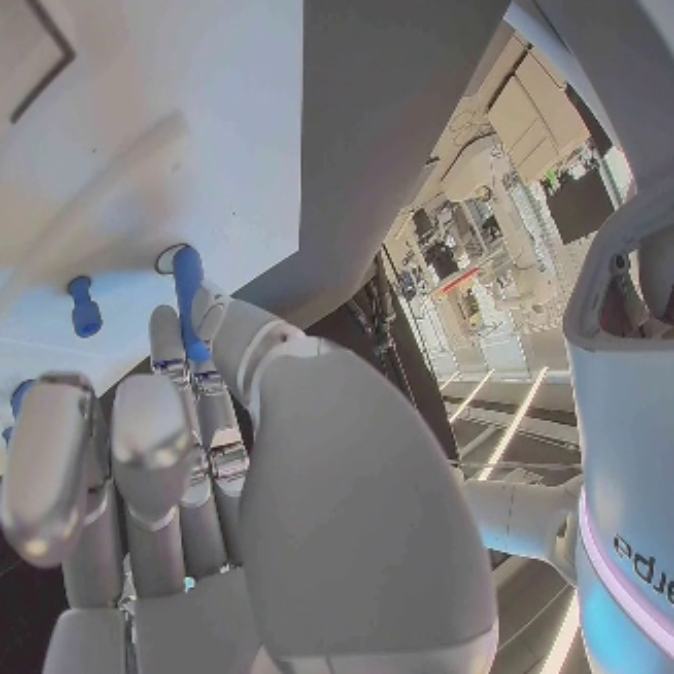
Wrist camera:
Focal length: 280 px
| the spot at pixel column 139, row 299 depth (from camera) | 14cm |
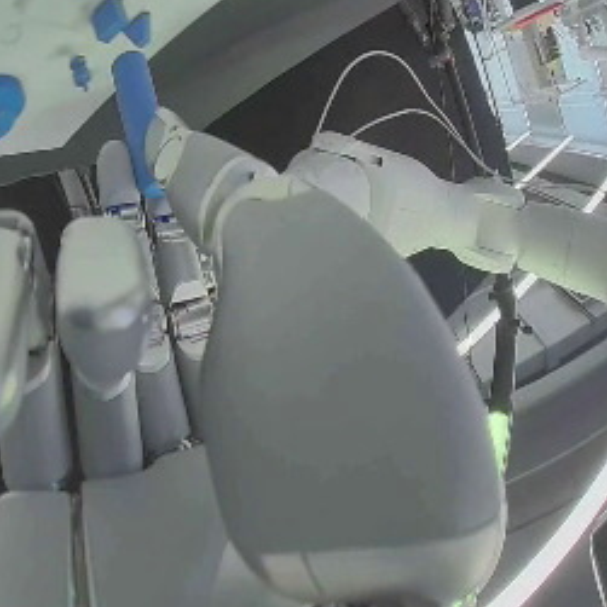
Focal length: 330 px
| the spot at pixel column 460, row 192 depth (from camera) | 44cm |
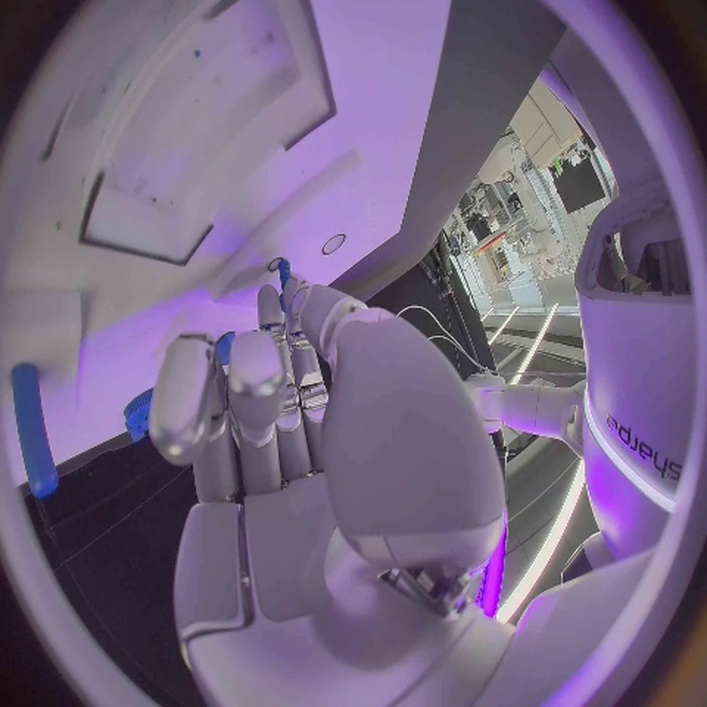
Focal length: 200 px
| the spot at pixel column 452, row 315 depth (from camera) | 64cm |
